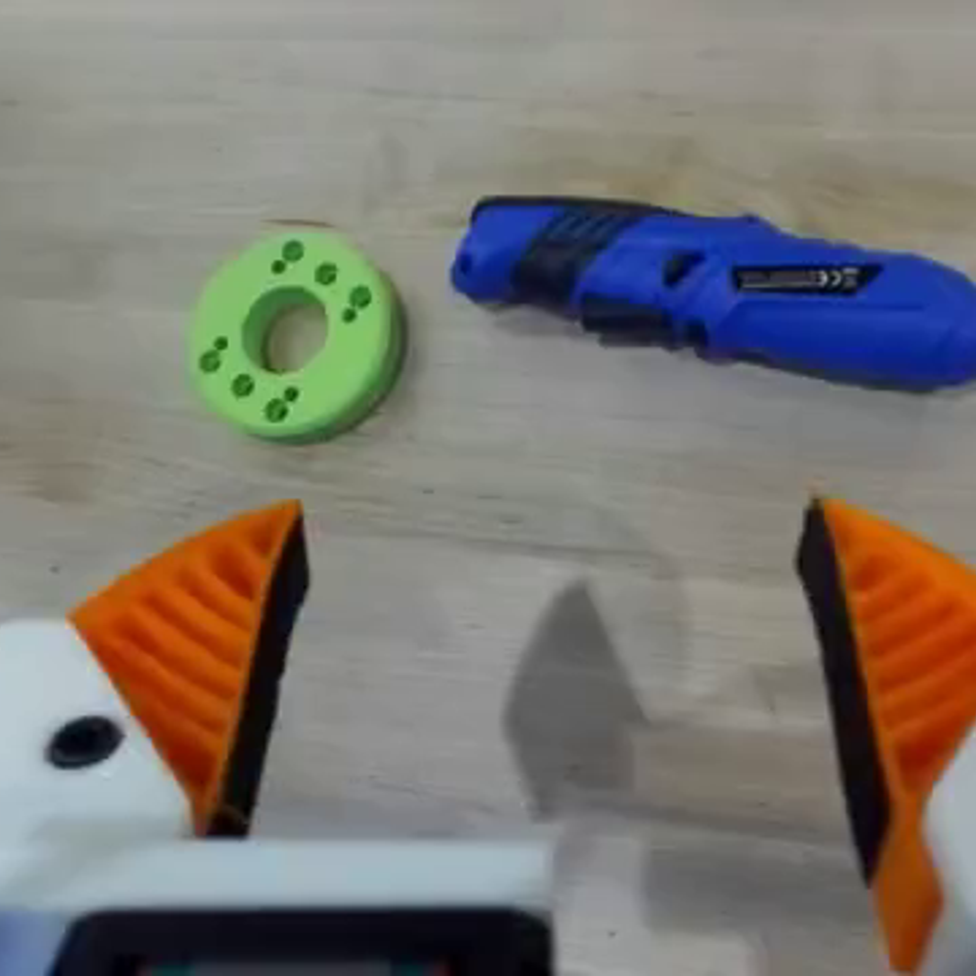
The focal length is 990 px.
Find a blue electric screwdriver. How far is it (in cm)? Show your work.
Position in the image: (733, 288)
Edge pixels: (756, 359), (778, 228)
Apparent size = sqrt((778 - 756)**2 + (359 - 228)**2) = 133 px
Actual size ~ 4.8 cm
Depth = focal length * actual size / apparent size = 990 * 4.8 / 133 = 35.7 cm
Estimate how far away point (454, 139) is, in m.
0.436
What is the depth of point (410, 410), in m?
0.412
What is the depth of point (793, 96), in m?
0.411
